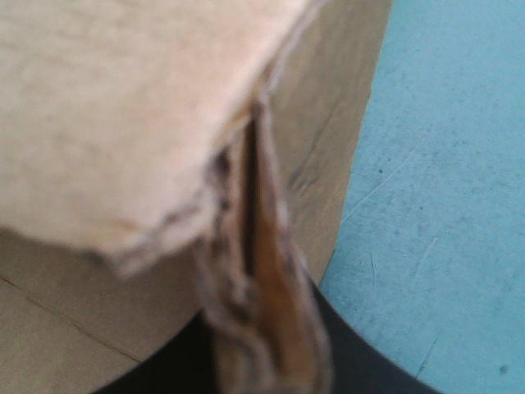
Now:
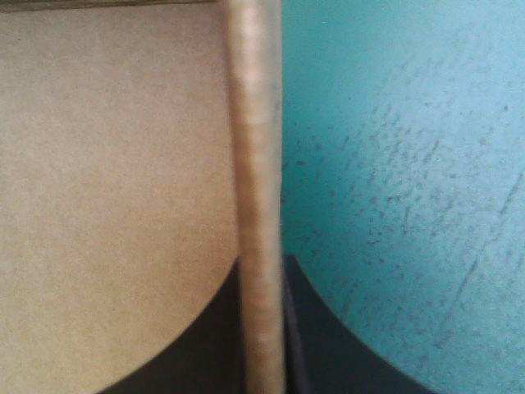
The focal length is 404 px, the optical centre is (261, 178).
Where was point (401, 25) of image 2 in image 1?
out of view
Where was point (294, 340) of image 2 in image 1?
on the gripper
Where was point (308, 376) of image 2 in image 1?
on the gripper
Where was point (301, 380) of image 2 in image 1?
on the gripper
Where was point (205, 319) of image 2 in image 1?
on the gripper
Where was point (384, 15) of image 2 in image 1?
out of view
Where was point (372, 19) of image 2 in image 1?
out of view
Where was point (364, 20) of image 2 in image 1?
out of view
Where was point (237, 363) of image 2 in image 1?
on the gripper
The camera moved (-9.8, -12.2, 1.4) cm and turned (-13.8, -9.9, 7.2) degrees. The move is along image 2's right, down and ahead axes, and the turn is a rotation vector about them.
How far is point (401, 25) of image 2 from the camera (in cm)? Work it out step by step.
In image 1: out of view, so can't triangulate
Depth by eye ≈ 25.9 cm
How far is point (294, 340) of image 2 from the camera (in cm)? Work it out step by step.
In image 1: it moves with the camera, so can't triangulate
Depth by eye ≈ 7.8 cm
